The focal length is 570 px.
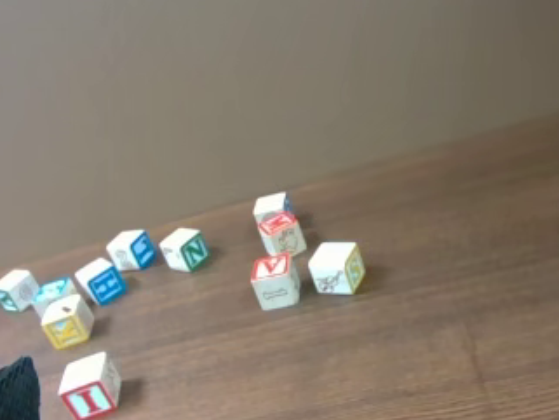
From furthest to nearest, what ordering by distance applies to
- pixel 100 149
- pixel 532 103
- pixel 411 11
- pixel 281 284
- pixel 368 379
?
pixel 100 149 > pixel 532 103 > pixel 411 11 > pixel 281 284 > pixel 368 379

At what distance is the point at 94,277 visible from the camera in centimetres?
53.1

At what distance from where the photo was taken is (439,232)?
460 mm

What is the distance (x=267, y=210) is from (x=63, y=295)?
7.84 inches

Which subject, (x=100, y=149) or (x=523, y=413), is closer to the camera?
(x=523, y=413)

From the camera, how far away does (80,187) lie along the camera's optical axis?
0.64 metres

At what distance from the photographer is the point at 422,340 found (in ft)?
1.19

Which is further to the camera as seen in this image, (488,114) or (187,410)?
(488,114)

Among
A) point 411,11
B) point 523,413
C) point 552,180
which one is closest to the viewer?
point 523,413

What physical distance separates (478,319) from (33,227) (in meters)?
0.52

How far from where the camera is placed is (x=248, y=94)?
0.59 m

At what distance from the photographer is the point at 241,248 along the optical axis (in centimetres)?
54.6

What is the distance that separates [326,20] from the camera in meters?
0.55

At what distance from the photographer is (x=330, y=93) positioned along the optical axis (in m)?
0.58

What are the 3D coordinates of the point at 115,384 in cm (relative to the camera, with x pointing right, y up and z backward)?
(-11.6, -12.3, -41.3)

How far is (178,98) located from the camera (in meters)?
0.59

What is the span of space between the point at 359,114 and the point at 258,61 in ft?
0.39

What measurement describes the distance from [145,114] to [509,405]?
0.45 metres

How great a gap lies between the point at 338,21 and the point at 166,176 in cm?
25.0

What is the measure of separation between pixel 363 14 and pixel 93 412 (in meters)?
0.42

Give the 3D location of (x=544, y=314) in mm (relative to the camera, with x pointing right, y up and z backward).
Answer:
(165, -65, -344)

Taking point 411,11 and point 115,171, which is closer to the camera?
point 411,11

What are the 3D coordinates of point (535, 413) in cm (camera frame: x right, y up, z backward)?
(13.2, -10.5, -28.8)
